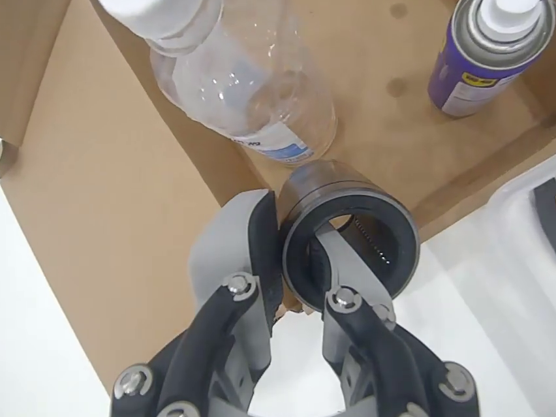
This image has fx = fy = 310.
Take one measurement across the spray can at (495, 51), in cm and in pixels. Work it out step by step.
True size ≈ 4.2 cm
Endpoints: (455, 7), (518, 75)
Apparent size = sqrt((518 - 455)^2 + (75 - 7)^2) = 93 px
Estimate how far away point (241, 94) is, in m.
0.122
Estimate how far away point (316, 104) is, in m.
0.175
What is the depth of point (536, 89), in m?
0.201
